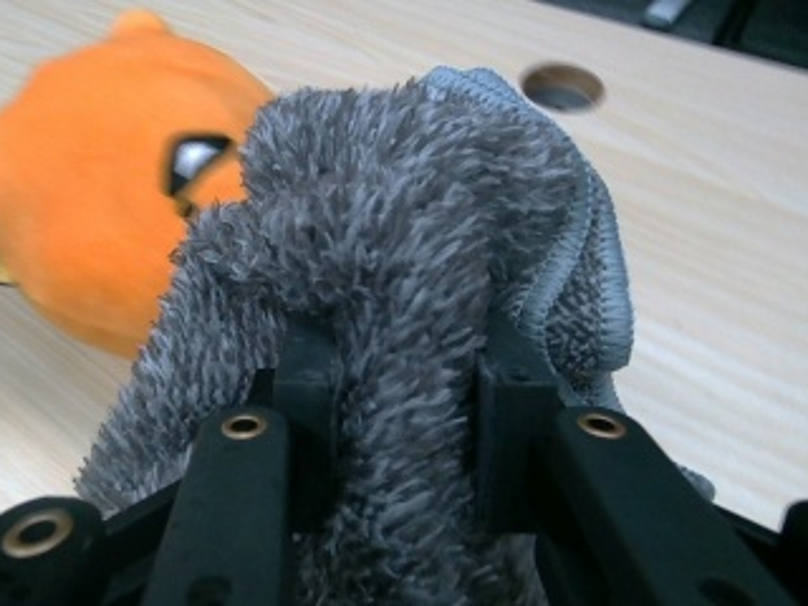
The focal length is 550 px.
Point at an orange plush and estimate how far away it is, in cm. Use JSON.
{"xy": [102, 157], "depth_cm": 17.5}
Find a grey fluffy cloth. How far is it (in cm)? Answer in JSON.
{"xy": [425, 213], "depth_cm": 8.6}
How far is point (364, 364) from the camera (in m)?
0.09
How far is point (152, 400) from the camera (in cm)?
9.7
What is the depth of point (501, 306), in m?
0.10
